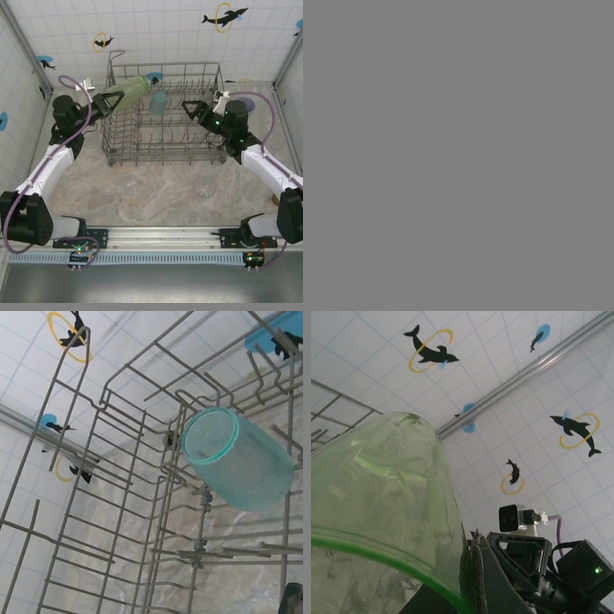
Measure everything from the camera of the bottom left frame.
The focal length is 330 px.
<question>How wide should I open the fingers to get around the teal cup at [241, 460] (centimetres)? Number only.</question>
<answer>6.7</answer>
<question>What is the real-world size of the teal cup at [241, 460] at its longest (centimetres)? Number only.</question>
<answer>11.2</answer>
